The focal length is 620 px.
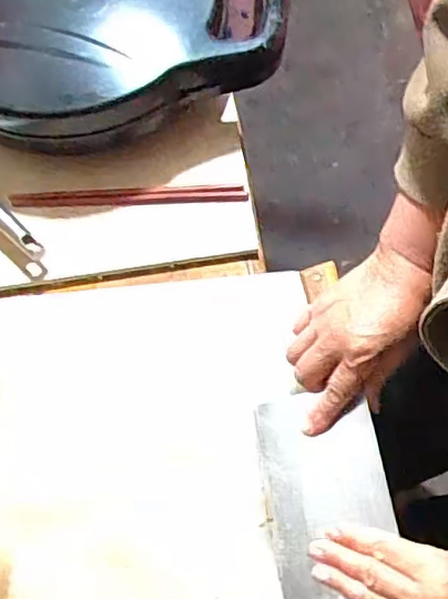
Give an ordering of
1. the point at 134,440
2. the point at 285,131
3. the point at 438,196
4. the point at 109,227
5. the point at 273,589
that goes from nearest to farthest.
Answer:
the point at 438,196
the point at 273,589
the point at 134,440
the point at 109,227
the point at 285,131

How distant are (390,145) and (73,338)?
113.5 cm

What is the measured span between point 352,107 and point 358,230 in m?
0.338

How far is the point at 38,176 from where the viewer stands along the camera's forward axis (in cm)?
65.0

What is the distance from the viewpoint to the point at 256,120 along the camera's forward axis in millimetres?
1515

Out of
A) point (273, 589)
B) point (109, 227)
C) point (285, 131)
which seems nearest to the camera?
point (273, 589)

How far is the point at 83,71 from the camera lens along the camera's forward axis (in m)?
0.572

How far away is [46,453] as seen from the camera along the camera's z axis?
1.814 feet

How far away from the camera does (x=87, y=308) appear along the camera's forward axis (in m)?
0.599

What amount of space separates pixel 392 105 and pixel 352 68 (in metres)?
0.139

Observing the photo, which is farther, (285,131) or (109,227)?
(285,131)

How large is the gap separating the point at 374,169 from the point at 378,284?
1087 millimetres

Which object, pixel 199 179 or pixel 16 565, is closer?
pixel 16 565

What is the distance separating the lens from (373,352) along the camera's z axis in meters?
0.464

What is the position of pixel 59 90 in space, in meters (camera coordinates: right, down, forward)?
(-0.146, -0.186, 0.569)

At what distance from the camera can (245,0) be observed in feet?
4.567

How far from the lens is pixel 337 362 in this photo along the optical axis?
488 mm

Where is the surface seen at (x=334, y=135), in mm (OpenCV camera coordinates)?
(278, -411, 1575)

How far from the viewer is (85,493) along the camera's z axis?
1.774 feet

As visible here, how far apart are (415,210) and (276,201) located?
1.064 m

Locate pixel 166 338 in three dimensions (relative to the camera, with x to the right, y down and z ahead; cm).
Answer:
(-5.3, 3.7, 58.6)

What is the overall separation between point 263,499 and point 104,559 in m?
0.141

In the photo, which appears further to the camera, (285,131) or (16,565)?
(285,131)
